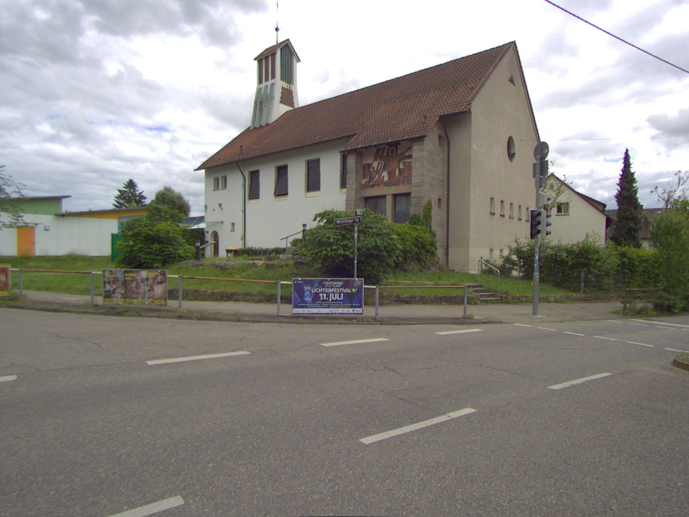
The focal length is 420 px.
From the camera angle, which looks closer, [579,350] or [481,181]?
[579,350]

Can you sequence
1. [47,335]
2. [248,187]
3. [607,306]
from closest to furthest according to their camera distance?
[47,335]
[607,306]
[248,187]

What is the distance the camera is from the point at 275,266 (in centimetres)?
1497

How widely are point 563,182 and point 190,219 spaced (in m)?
40.1

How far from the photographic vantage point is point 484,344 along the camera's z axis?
7.88m

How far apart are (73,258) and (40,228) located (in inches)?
224

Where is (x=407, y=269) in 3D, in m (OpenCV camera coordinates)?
(2.62, 0.44, 17.70)

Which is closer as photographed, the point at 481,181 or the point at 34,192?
the point at 481,181

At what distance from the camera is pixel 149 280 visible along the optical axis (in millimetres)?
10986

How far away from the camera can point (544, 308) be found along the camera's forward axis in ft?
45.6

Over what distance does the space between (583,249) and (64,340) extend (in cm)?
1961

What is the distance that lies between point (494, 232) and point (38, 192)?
109ft

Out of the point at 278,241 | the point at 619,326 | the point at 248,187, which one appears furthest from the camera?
the point at 248,187

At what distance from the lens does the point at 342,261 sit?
13.6m

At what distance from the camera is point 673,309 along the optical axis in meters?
15.9

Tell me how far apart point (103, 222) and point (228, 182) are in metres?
11.4

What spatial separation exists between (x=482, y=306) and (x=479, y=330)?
14.0 feet

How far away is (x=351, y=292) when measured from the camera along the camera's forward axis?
11.1 meters

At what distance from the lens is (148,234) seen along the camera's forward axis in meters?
17.0

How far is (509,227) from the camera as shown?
27.3 meters

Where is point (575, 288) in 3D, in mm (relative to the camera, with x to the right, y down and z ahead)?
(10296, 1279, 18955)

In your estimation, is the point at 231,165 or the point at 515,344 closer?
the point at 515,344

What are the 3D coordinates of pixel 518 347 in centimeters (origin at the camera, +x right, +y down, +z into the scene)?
(312, 154, 760)
